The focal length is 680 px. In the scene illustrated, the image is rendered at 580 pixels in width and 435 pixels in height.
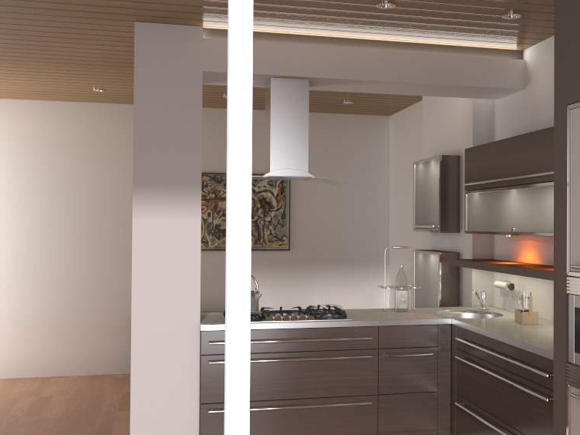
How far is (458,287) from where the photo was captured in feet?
17.1

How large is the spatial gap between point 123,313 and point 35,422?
1788 millimetres

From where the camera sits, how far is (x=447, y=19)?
3.92 metres

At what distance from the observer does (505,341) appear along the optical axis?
3.64 metres

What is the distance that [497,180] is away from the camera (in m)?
4.19

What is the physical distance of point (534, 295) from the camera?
4409 millimetres

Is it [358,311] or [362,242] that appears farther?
[362,242]

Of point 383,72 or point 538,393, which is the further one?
point 383,72

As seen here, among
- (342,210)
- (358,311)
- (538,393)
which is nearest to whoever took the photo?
(538,393)

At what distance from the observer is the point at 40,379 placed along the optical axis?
22.1 ft

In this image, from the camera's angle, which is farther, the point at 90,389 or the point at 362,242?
the point at 362,242

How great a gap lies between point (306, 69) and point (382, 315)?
5.50 feet

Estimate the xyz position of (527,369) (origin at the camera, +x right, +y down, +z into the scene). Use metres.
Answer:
(1.20, 0.77, 3.41)

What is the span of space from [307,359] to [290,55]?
1.88 metres

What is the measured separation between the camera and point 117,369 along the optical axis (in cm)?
694

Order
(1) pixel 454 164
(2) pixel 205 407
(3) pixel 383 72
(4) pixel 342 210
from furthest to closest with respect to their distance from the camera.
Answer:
(4) pixel 342 210 > (1) pixel 454 164 > (3) pixel 383 72 > (2) pixel 205 407

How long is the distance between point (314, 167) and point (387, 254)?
4.06ft

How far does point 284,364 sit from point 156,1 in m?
2.21

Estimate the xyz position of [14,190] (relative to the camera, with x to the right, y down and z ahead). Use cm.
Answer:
(-267, -26, 679)

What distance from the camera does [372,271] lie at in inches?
291

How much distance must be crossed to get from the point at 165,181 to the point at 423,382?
2040 millimetres

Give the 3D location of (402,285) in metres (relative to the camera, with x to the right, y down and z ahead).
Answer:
(0.78, 0.47, 4.67)

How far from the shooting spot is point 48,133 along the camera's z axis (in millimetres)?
6849
